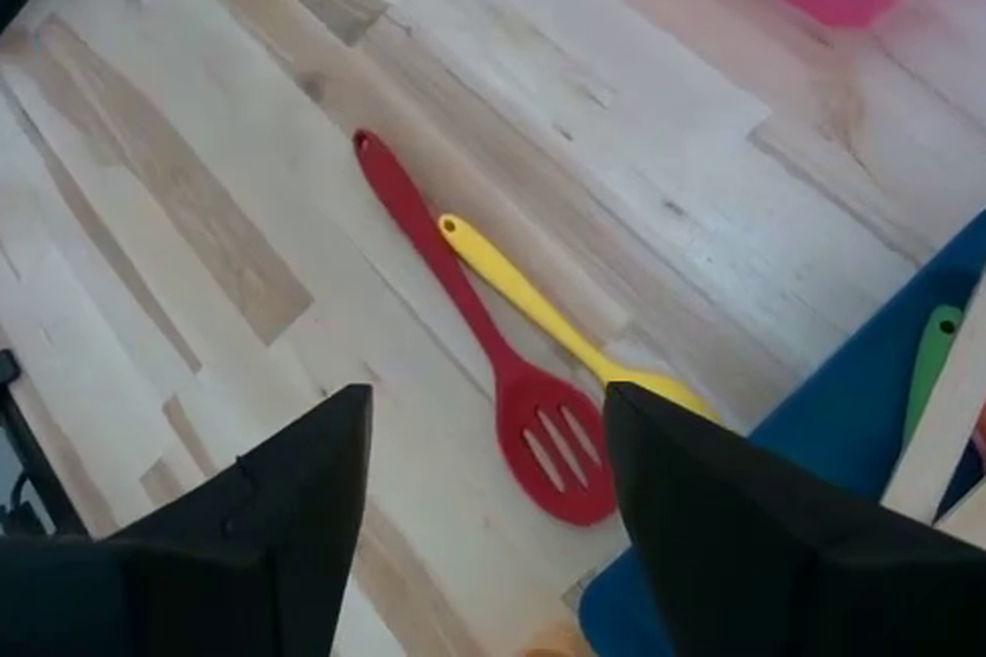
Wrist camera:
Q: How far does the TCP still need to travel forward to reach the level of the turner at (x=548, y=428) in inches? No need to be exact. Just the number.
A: 9
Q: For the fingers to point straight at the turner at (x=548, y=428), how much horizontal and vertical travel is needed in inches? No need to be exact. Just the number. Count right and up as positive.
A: 2, -6
